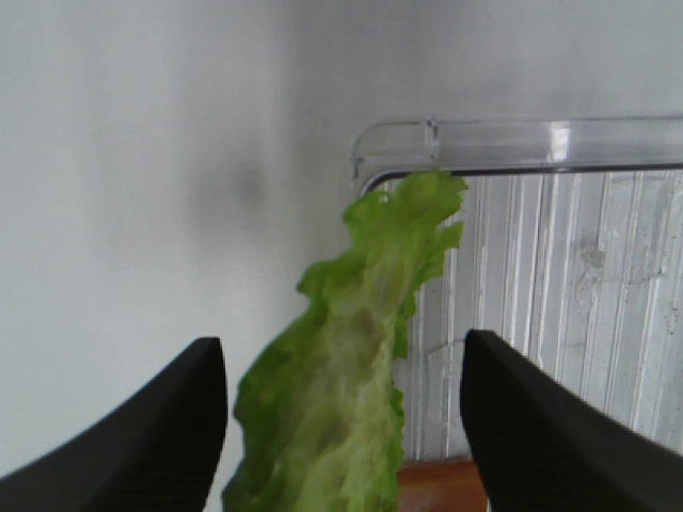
* **end effector tip to the lettuce distance (inches):** 0.6
